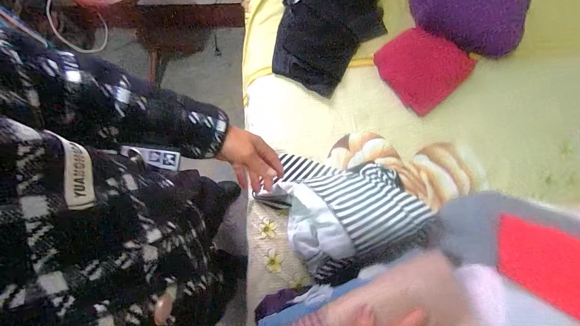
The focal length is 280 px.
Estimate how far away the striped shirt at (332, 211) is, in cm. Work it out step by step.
Opposite edges: (279, 155), (360, 266)
Real size ~ 27.5 cm
Size in pixels = sqrt((360 - 279)**2 + (266 - 155)**2) = 137 px
Distance from the camera = focal length * real size / size in pixels = 280 * 27.5 / 137 = 56.2 cm
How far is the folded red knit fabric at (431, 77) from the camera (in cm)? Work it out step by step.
Opposite edges: (397, 97), (456, 45)
Real size ~ 18.7 cm
Size in pixels = sqrt((456 - 397)**2 + (97 - 45)**2) = 79 px
Distance from the camera = focal length * real size / size in pixels = 280 * 18.7 / 79 = 66.3 cm
